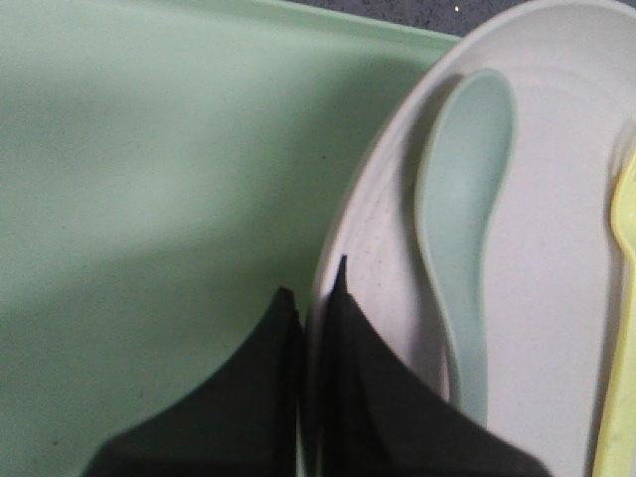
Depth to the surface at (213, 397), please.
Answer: About 2.9 in from the camera.
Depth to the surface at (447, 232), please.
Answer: About 6.4 in from the camera.
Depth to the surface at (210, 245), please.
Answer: About 7.2 in from the camera.
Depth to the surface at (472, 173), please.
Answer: About 6.5 in from the camera.
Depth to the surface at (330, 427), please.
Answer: About 3.8 in from the camera.
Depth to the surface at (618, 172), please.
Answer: About 8.1 in from the camera.
